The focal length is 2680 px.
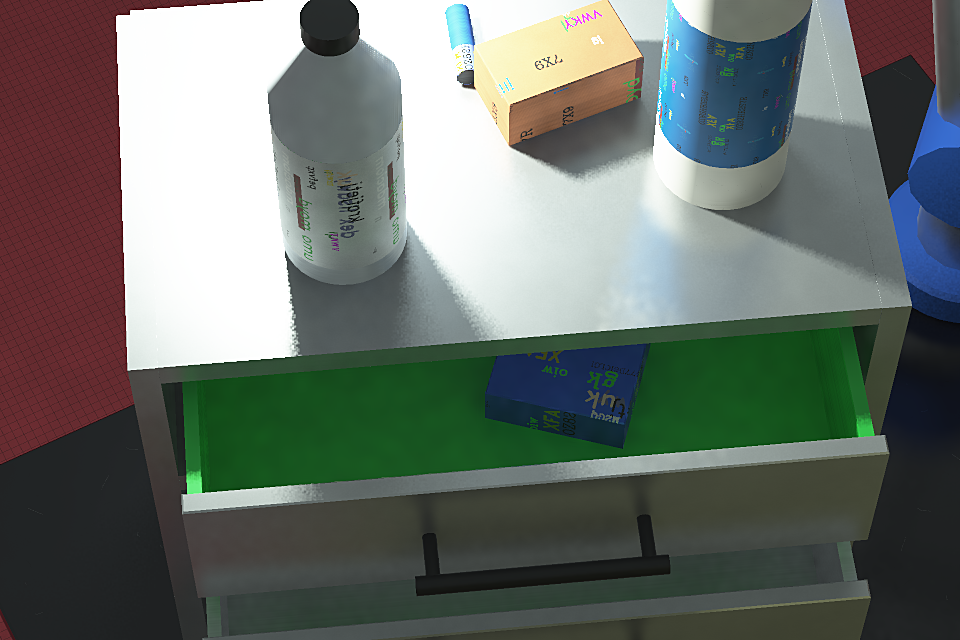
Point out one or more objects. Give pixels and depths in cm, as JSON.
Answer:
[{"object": "box", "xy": [569, 391], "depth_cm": 155.1}, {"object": "battery", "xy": [461, 42], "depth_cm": 156.1}]

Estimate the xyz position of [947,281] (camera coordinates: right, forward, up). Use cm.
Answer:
(35.5, 203.9, 2.9)

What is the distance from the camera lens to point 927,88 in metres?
2.183

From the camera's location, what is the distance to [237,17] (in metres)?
1.590

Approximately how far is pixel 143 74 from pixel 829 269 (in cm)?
41.4

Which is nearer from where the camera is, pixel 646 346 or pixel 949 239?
pixel 646 346

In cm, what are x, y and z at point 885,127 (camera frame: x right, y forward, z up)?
(32.7, 216.2, 15.5)

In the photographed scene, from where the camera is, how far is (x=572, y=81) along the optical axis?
151.5 cm

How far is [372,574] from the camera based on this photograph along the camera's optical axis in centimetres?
150.8

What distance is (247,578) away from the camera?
58.96 inches

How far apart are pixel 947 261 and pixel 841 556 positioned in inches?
20.65

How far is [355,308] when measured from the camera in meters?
1.478

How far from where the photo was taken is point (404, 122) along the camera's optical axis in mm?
1547

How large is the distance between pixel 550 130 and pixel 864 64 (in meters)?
1.686

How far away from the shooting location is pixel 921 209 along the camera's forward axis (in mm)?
2046

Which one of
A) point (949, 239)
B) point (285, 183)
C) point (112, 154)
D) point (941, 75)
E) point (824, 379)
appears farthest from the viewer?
point (112, 154)

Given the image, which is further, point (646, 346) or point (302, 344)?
point (646, 346)

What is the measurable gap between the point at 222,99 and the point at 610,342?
27.3 centimetres
